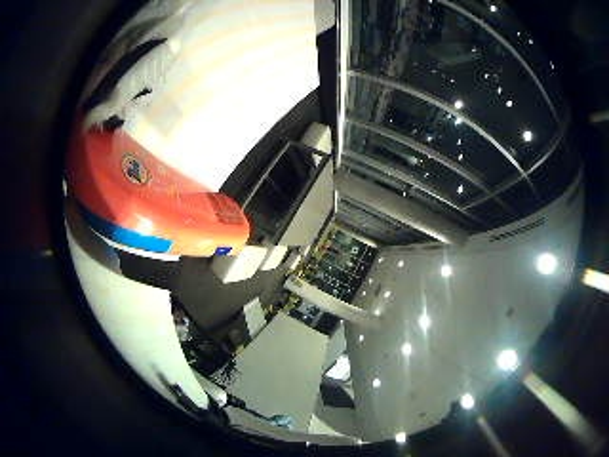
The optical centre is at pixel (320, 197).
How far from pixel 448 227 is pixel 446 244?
2.728ft

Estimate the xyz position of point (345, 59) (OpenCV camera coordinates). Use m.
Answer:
(0.282, -1.590, 1.380)

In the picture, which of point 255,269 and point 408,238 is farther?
point 408,238

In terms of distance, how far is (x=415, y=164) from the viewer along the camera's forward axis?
3401 millimetres

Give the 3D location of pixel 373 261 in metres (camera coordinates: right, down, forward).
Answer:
(2.953, 4.153, 7.477)

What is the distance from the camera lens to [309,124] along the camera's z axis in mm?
1986

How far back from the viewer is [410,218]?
3.210 meters

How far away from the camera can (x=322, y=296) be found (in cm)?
453.9

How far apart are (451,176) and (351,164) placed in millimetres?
2671

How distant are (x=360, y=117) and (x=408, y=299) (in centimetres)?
541.8

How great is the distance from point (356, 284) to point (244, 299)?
693.8 cm

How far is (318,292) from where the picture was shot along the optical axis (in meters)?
4.591

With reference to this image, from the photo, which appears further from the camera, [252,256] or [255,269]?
[255,269]

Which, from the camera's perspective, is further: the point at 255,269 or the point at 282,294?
the point at 282,294

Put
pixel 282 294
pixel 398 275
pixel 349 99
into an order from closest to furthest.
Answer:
1. pixel 349 99
2. pixel 398 275
3. pixel 282 294

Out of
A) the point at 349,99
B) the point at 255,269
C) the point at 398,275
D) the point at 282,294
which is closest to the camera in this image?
the point at 255,269

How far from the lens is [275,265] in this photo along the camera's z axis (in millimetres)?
2349

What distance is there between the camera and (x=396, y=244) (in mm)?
6530

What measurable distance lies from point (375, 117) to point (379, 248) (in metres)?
6.886

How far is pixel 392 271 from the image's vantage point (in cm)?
528.2

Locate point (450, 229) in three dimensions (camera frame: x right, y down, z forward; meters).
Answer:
(3.253, 1.023, 2.826)

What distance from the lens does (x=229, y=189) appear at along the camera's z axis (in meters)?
1.197

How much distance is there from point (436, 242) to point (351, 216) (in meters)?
3.920
